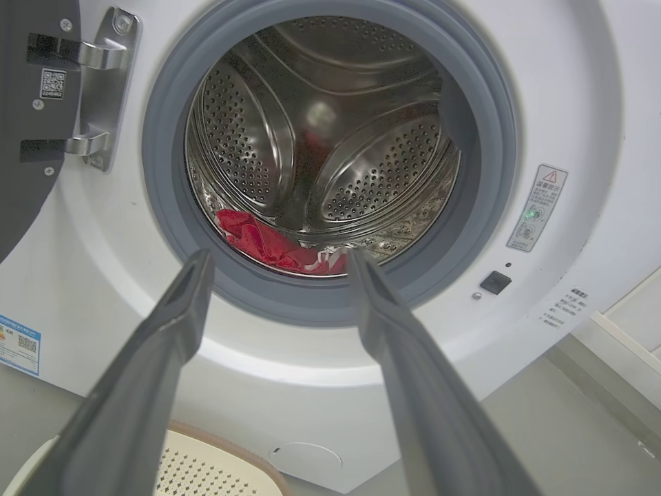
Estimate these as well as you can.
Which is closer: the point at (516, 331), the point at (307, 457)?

The point at (516, 331).

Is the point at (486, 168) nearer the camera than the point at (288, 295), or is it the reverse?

The point at (486, 168).

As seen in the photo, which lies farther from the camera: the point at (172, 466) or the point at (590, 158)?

The point at (172, 466).

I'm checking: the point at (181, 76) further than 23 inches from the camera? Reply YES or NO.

NO.

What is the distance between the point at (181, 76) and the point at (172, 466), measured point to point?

19.1 inches.

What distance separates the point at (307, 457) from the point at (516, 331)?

14.3 inches.

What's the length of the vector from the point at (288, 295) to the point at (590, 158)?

12.7 inches.

